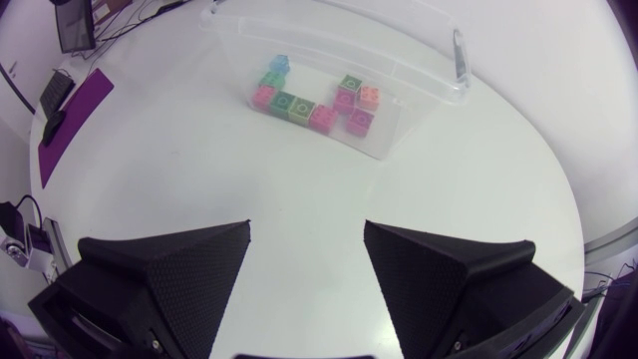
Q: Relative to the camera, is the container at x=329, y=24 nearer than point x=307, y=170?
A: No.
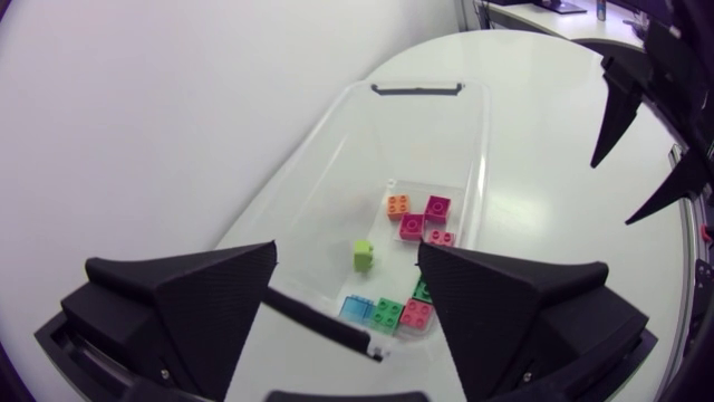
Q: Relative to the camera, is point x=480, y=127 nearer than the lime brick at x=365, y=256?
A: Yes.
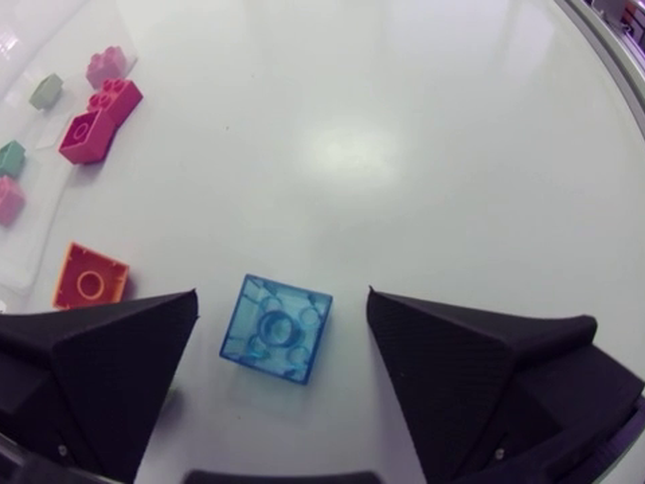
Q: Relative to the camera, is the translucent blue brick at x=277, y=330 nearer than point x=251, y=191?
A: Yes.
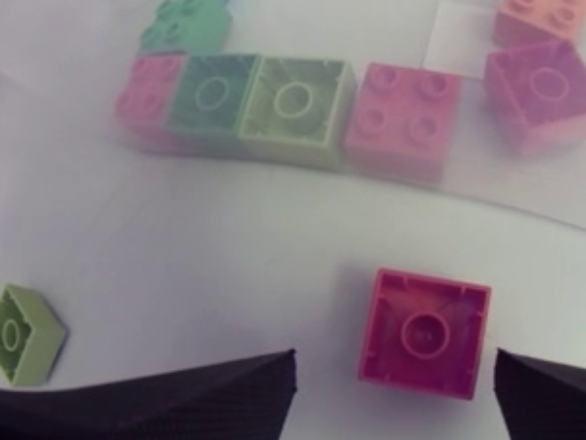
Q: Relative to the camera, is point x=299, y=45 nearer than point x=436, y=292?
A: No.
